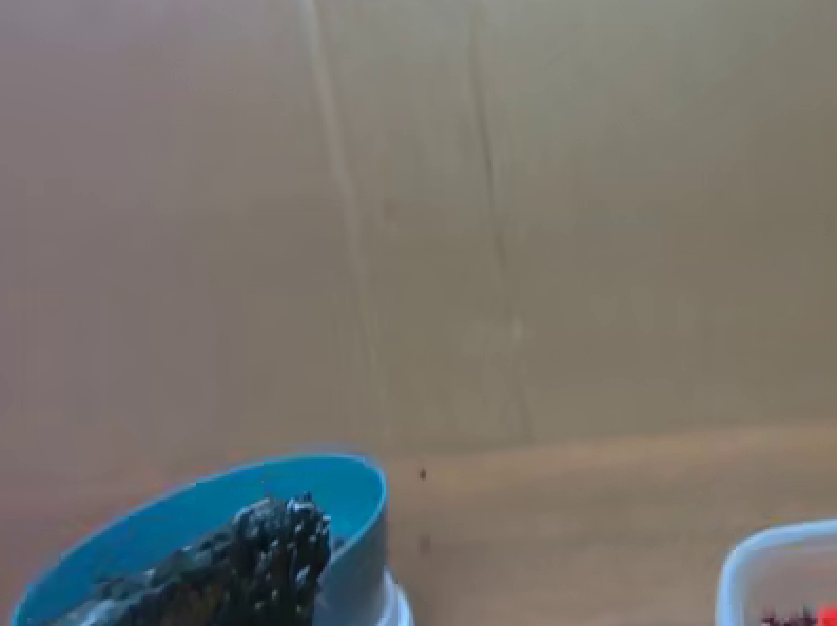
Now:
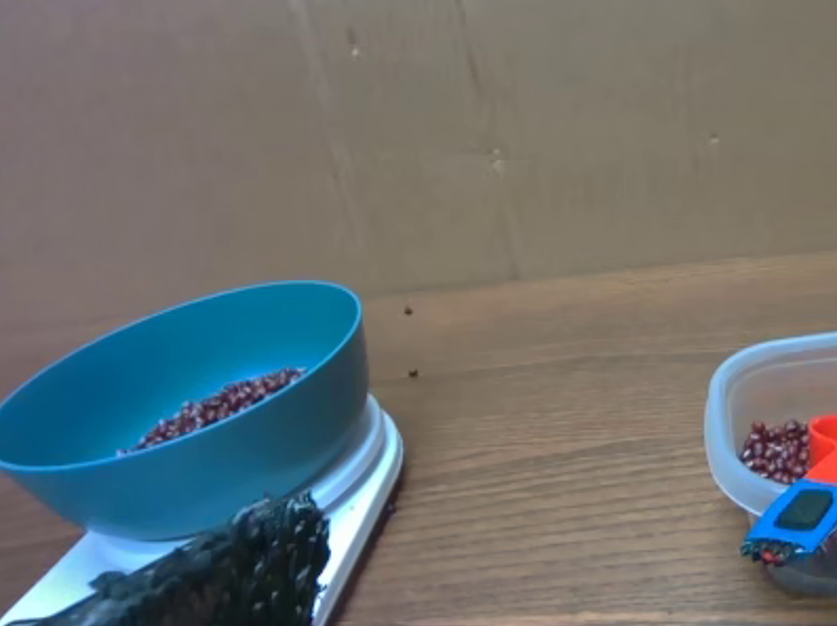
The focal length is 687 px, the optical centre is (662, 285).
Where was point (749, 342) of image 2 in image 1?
[756, 520]
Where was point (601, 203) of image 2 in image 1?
[614, 371]
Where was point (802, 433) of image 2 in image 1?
[812, 621]
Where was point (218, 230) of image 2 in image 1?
[245, 392]
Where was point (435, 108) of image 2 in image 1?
[461, 282]
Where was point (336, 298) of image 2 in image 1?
[362, 475]
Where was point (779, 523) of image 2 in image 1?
out of view
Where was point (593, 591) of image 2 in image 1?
out of view
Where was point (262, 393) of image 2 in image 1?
hidden
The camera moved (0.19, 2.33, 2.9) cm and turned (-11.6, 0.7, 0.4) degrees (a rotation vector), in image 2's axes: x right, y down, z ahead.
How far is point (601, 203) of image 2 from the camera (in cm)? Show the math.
Same point in image 1: (614, 371)
Lens distortion: small
Without the rotation = (614, 371) rotated by (11.6, -0.7, -0.4) degrees = (606, 232)
Shift in y = 232 - 203 = 29 px
Pixels from centre = 232 - 285 = -53 px
Depth = (focal length * move down - pixels from centre * move ahead) / shift = (687 * 2.33 - (-53) * 2.9) / 29 = (1600.71 - (-153.7)) / 29 = 1754.41 / 29 = 60.5 cm
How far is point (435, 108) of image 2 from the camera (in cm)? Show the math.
Same point in image 1: (461, 282)
Lens distortion: small
Without the rotation = (461, 282) rotated by (11.6, -0.7, -0.4) degrees = (447, 142)
Shift in y = 142 - 108 = 34 px
Pixels from centre = 142 - 285 = -143 px
Depth = (focal length * move down - pixels from centre * move ahead) / shift = (687 * 2.33 - (-143) * 2.9) / 34 = (1600.71 - (-414.7)) / 34 = 2015.41 / 34 = 59.3 cm
